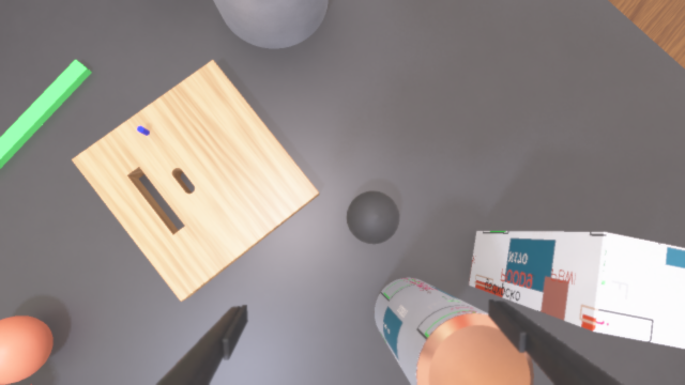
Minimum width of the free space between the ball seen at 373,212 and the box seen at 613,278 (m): 0.068
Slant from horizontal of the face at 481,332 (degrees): 0
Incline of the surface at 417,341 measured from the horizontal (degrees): 90
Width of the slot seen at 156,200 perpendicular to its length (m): 0.011
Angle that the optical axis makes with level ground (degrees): 83
